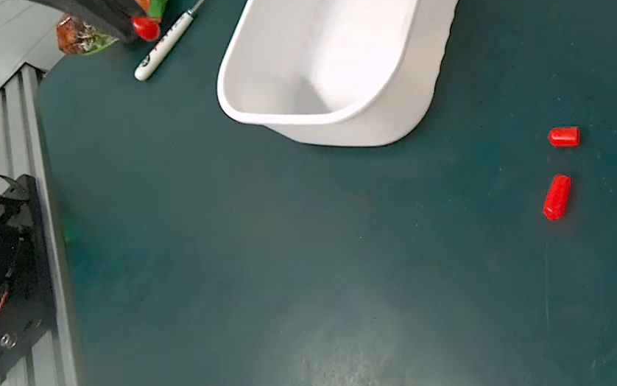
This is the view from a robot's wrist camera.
(1) Say how far the spot at pixel <138, 370> is from the storage box @ <342, 53>.
Options: 28.3 cm | 15.6 cm
Solution: 28.3 cm
(2) Please tell me the depth of the storage box @ <342, 53> as seen from the camera.
Options: 44.2 cm | 30.8 cm | 21.5 cm
Solution: 44.2 cm
(3) Say whether the spot at pixel <277, 23> is located less than 20 cm from the camera that shot this.
Options: Yes | No
Solution: No
(4) distance from camera to the spot at pixel <477, 96>?
Options: 34.0 cm | 103.8 cm | 181.5 cm | 59.4 cm
Solution: 34.0 cm
(5) Is the spot at pixel <138, 370> less than 22 cm away from where the picture was taken?
Options: Yes | No
Solution: No
(6) What's the 3D distance the spot at pixel <535, 385> to the spot at pixel <277, 23>?
Options: 16.8 cm | 66.6 cm | 33.5 cm
Solution: 33.5 cm
